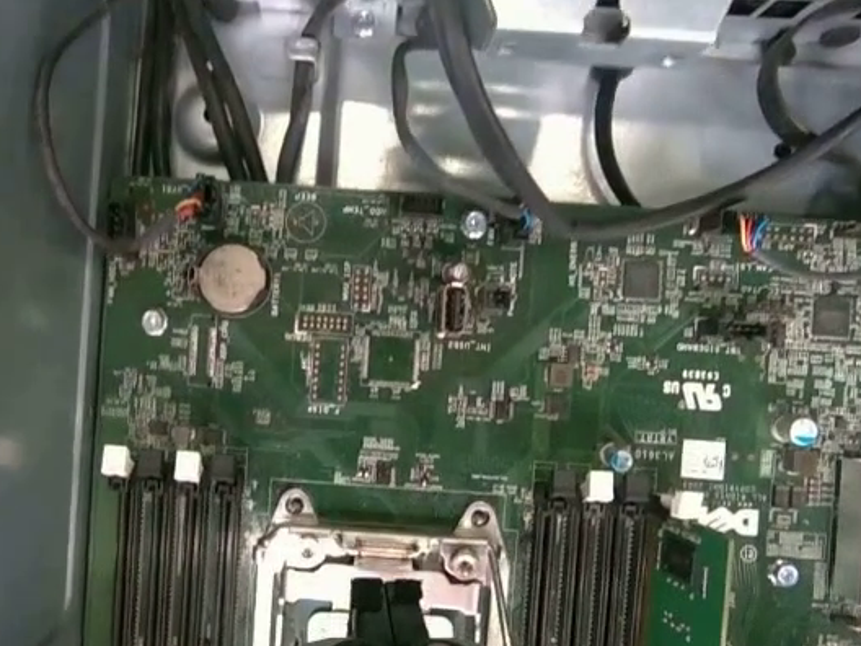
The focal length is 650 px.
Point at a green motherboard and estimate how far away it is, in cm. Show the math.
Location: (403, 361)
Endpoints: (97, 444), (854, 472)
Size in pixels = √((854 - 97)² + (472 - 444)²) = 758 px
True size ≈ 22.7 cm
Distance = focal length · true size / size in pixels = 650 · 22.7 / 758 = 19.5 cm
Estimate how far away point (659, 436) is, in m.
0.194
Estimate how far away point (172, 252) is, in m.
0.196
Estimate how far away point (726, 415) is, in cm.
19.4
